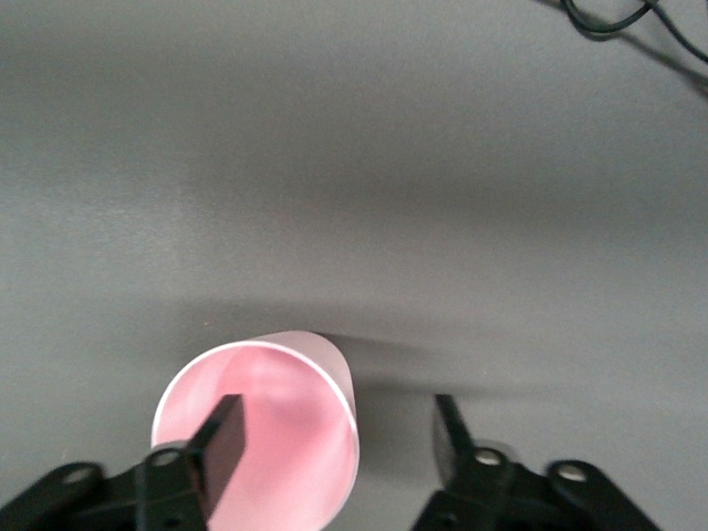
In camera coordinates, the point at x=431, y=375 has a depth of 234 mm.
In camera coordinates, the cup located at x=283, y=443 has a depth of 197 mm.
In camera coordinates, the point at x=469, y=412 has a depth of 233 mm.
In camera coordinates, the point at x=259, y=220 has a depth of 240 mm.
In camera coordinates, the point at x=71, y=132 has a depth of 246 mm.
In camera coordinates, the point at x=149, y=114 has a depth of 243 mm.
